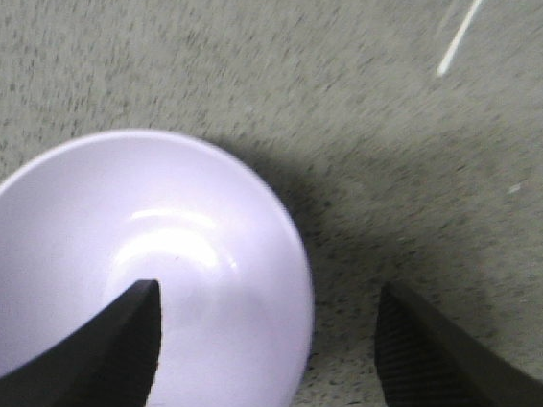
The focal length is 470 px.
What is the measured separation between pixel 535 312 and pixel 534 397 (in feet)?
0.567

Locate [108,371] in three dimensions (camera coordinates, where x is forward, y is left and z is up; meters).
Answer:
(0.084, 0.028, -0.029)

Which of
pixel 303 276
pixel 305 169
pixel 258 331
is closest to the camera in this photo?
pixel 303 276

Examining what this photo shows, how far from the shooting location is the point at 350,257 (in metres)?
0.228

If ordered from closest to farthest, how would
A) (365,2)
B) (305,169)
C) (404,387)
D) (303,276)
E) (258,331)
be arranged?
(404,387) → (303,276) → (258,331) → (305,169) → (365,2)

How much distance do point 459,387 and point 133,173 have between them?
0.157m

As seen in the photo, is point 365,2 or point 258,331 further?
point 365,2

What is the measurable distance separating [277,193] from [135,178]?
6.9 cm

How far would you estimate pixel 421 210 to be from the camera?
0.764ft

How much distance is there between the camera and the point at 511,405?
69 mm

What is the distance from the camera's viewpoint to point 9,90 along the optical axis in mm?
250

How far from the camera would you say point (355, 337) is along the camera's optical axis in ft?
0.718

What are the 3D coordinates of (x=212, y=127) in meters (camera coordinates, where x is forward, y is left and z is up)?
(0.242, 0.030, 0.039)

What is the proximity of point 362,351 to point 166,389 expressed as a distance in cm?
8.7

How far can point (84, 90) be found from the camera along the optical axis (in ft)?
0.815

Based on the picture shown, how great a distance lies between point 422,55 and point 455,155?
0.058 m

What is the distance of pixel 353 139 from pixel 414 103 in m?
0.038

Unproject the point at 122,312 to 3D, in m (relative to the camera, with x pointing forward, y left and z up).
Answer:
(0.097, 0.030, -0.022)

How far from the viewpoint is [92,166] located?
19.2cm

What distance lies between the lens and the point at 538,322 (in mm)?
220

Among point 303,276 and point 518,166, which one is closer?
point 303,276

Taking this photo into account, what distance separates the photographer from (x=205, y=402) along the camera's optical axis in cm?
19.2
